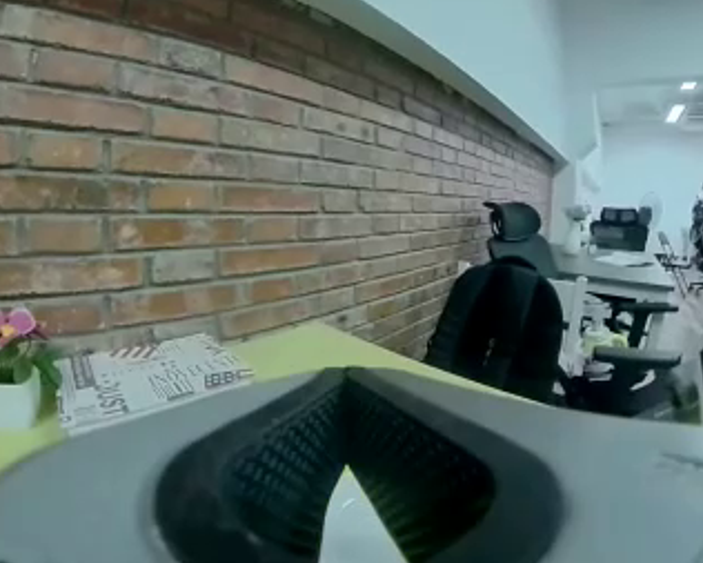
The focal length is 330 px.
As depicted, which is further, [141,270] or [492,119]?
[492,119]

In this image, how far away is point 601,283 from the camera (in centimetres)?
135.5

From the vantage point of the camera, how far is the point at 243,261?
60.2 centimetres

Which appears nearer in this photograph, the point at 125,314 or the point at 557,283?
the point at 125,314

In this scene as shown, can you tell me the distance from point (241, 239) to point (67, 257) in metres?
0.29

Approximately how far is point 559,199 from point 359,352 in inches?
103.67

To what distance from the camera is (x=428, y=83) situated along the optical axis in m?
0.94

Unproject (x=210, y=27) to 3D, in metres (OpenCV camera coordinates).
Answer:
(-0.242, -0.424, 0.437)

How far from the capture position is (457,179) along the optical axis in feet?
3.85

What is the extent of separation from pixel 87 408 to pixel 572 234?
7.359ft

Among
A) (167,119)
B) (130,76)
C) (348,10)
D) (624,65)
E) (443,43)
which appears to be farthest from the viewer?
(624,65)

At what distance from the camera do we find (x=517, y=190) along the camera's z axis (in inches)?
68.70

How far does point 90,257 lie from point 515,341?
2.666 ft

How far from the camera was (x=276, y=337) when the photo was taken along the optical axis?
67.3cm

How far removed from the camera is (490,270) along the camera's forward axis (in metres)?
0.84

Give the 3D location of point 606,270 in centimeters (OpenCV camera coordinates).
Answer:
(122.4, -0.5, 143.0)

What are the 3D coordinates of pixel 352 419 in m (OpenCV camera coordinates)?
(0.001, 0.044, 0.107)

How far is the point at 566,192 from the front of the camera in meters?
2.45

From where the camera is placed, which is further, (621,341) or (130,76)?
(621,341)

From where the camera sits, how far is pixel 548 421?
7.2 cm

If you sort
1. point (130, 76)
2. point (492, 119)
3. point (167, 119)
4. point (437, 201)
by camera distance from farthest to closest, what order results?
point (492, 119) → point (437, 201) → point (167, 119) → point (130, 76)

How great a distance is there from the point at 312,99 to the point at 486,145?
1.00 m

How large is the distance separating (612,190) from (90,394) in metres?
5.40
